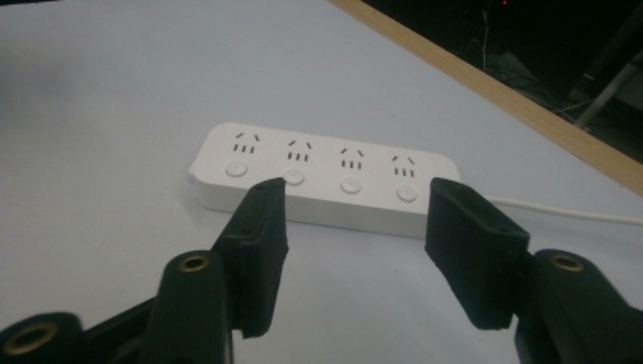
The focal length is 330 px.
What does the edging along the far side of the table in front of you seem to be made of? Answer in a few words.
Light-coloured wood
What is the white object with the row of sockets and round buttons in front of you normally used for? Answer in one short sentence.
It is used to supply electricity to several plugged-in devices at once.
Estimate the distance that separates the strip at [322, 178] and pixel [100, 96]. I need it in inches.
9.6
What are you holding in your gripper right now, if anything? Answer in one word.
Nothing
